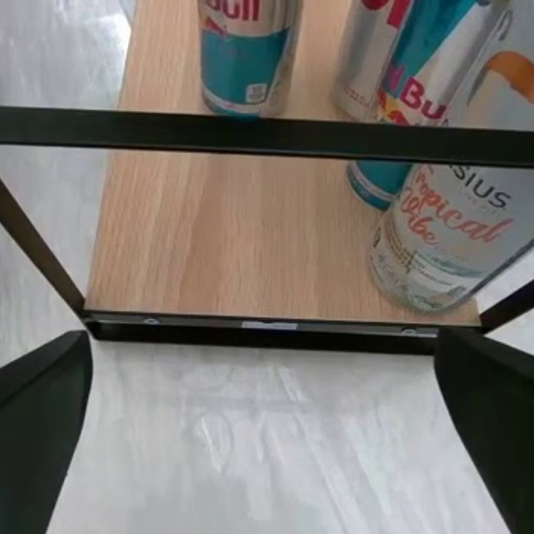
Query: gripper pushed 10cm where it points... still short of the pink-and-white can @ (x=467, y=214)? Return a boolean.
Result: False
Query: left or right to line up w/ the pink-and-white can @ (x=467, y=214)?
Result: Right.
